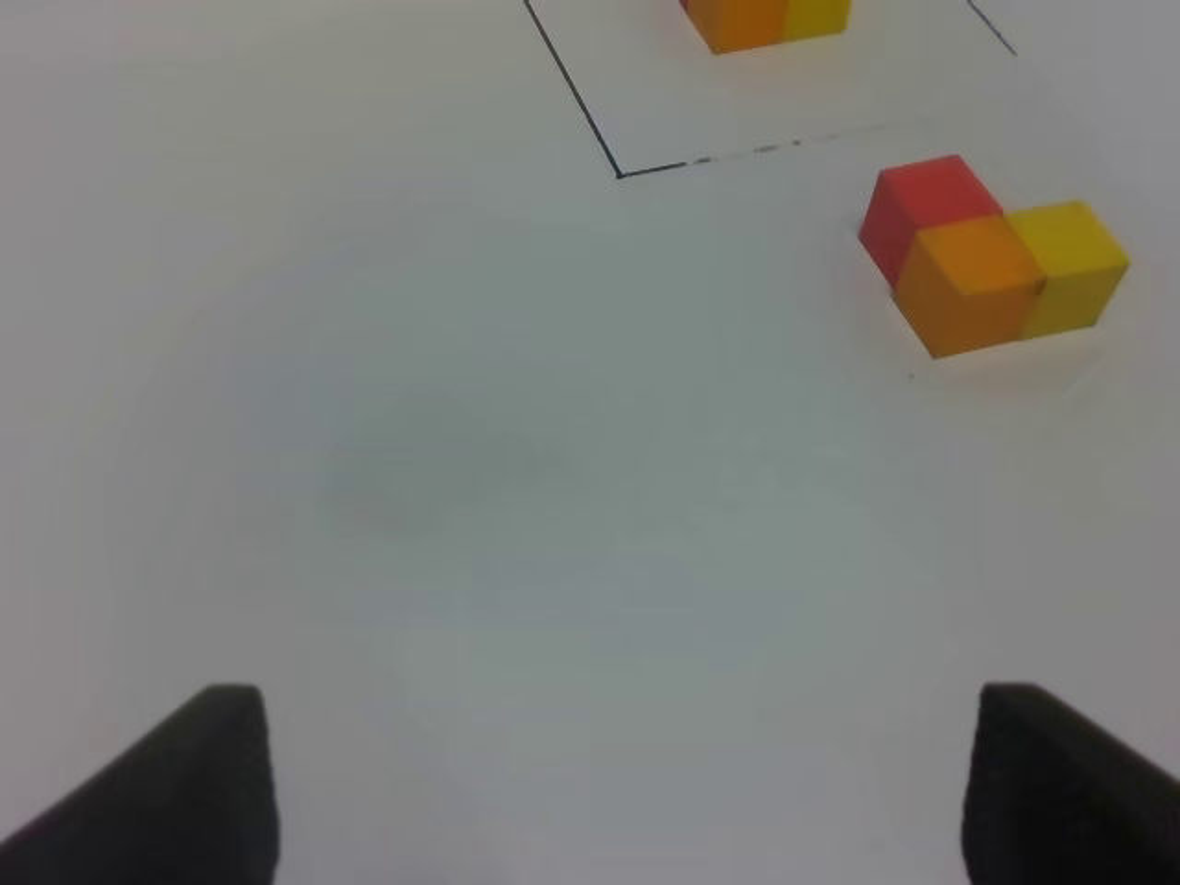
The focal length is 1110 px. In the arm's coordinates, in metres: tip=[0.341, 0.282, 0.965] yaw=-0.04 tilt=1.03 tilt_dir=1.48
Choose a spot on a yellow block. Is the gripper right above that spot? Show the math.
Yellow block: at (1083, 262)
Going straight down, the gripper lands: below the picture
Offset right in the picture ≈ 0.207 m
Offset up in the picture ≈ 0.276 m
Picture right, in the arm's axes = (cos(yaw), sin(yaw)) = (cos(-0.04), sin(-0.04)) = (0.999, -0.040)
Picture up, in the arm's axes = (-sin(yaw), cos(yaw)) = (0.040, 0.999)
Move = offset right × picture right + offset up × picture up = 0.207 × (0.999, -0.040) + 0.276 × (0.040, 0.999) = (0.218, 0.267) m
Target = tip + move = (0.341, 0.282) + (0.218, 0.267) = (0.559, 0.549) m
Distance to move = √(0.218² + 0.267²) = 0.345 m
Lined up (within 0.02 m)? 0.345 ≥ 0.02, so no
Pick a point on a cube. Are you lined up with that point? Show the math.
Cube: at (968, 286)
Going straight down, the gripper lands: below the picture
Offset right in the picture ≈ 0.160 m
Offset up in the picture ≈ 0.264 m
Picture right, in the arm's axes = (cos(yaw), sin(yaw)) = (cos(-0.04), sin(-0.04)) = (0.999, -0.040)
Picture up, in the arm's axes = (-sin(yaw), cos(yaw)) = (0.040, 0.999)
Move = offset right × picture right + offset up × picture up = 0.160 × (0.999, -0.040) + 0.264 × (0.040, 0.999) = (0.170, 0.257) m
Target = tip + move = (0.341, 0.282) + (0.170, 0.257) = (0.511, 0.539) m
Distance to move = √(0.170² + 0.257²) = 0.308 m
Lined up (within 0.02 m)? 0.308 ≥ 0.02, so no
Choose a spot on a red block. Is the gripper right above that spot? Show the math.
Red block: at (935, 192)
Going straight down, the gripper lands: below the picture
Offset right in the picture ≈ 0.157 m
Offset up in the picture ≈ 0.321 m
Picture right, in the arm's axes = (cos(yaw), sin(yaw)) = (cos(-0.04), sin(-0.04)) = (0.999, -0.040)
Picture up, in the arm's axes = (-sin(yaw), cos(yaw)) = (0.040, 0.999)
Move = offset right × picture right + offset up × picture up = 0.157 × (0.999, -0.040) + 0.321 × (0.040, 0.999) = (0.170, 0.314) m
Target = tip + move = (0.341, 0.282) + (0.170, 0.314) = (0.511, 0.596) m
Distance to move = √(0.170² + 0.314²) = 0.357 m
Lined up (within 0.02 m)? 0.357 ≥ 0.02, so no
